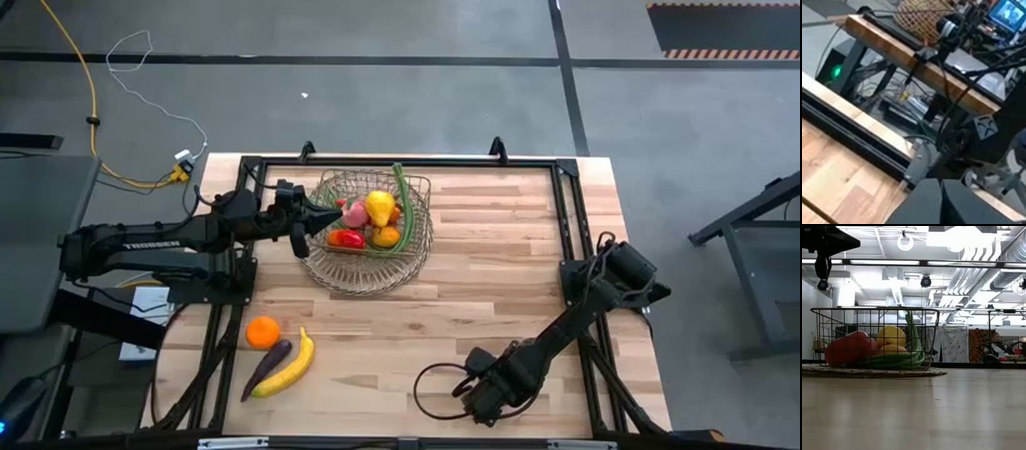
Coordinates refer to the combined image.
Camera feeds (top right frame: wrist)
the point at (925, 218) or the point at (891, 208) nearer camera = The point at (925, 218).
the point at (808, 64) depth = 343.6 cm.
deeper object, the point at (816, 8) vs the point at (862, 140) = The point at (816, 8).
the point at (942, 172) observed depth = 71.2 cm.
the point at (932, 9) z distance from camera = 191.8 cm.
